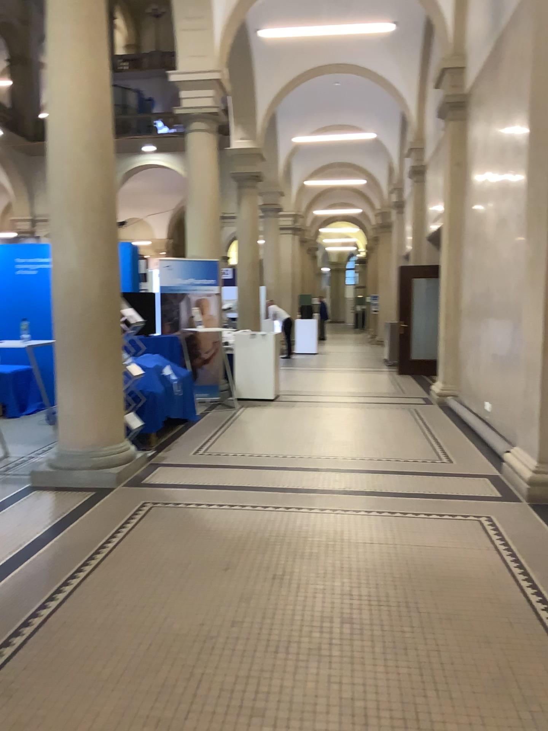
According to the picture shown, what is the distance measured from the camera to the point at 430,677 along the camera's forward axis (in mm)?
2312

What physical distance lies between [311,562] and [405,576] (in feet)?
1.67

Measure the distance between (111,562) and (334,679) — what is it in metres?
1.52

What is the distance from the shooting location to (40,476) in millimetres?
4773

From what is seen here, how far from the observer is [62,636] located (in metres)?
2.60

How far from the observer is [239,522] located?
392 centimetres

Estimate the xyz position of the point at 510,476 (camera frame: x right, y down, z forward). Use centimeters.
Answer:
(186, 93, 474)

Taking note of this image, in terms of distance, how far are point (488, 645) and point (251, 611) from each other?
40.6 inches

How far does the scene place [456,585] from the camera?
3.03 m

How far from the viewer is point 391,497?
4.41 m

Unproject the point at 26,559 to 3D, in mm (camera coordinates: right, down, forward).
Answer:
(-1373, 1123, 3367)

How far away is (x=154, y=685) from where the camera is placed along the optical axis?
227 centimetres

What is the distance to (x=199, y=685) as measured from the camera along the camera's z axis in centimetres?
227

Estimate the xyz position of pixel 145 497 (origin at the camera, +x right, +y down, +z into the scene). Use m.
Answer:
(-0.93, 1.02, 4.43)

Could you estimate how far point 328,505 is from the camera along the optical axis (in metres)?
4.24
